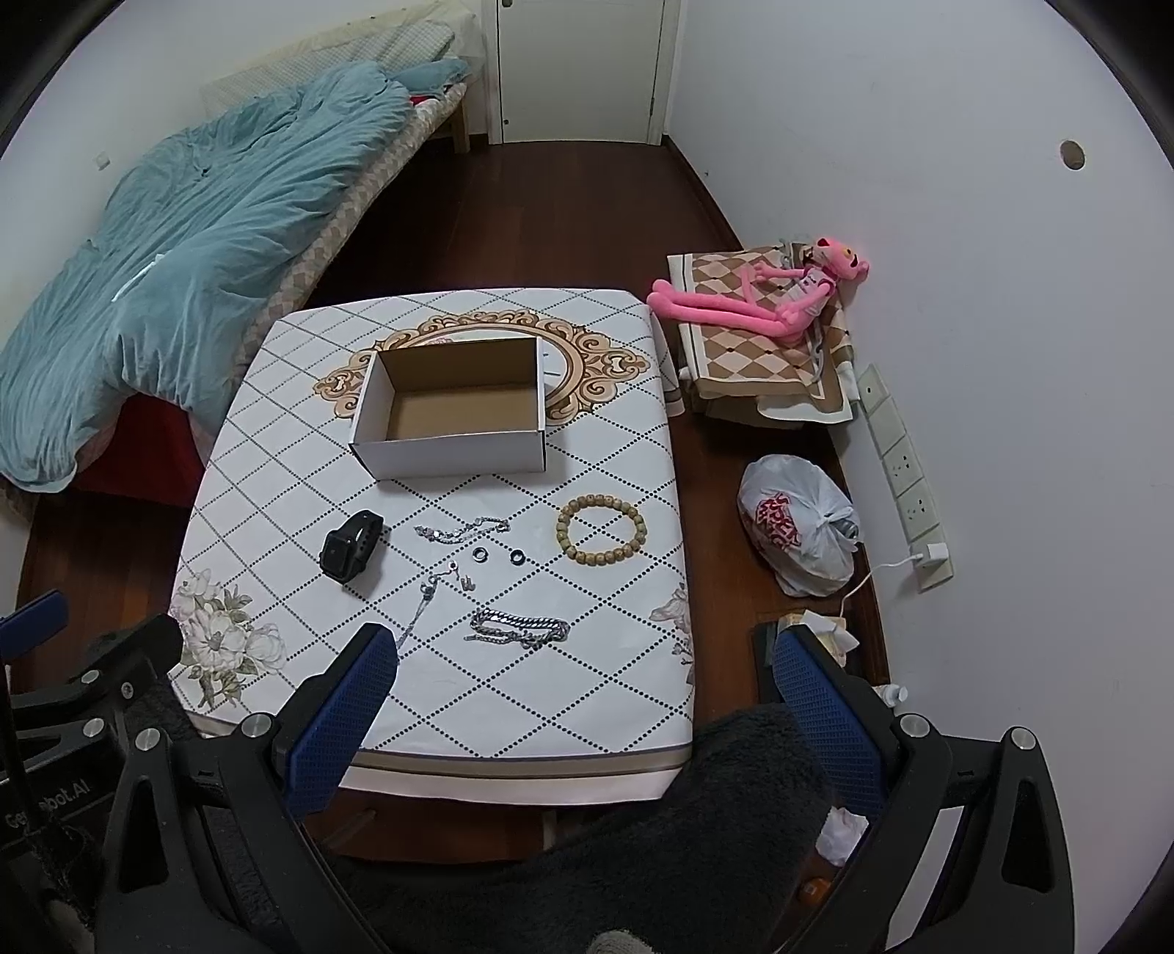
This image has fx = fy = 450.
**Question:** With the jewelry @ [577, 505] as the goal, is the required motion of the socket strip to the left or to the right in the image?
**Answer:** left

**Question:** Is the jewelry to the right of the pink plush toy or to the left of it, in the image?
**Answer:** left

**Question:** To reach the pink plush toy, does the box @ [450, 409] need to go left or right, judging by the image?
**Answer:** right

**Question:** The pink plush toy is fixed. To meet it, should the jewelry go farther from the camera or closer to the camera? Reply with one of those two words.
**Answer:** farther

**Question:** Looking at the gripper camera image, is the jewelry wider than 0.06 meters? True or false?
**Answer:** true

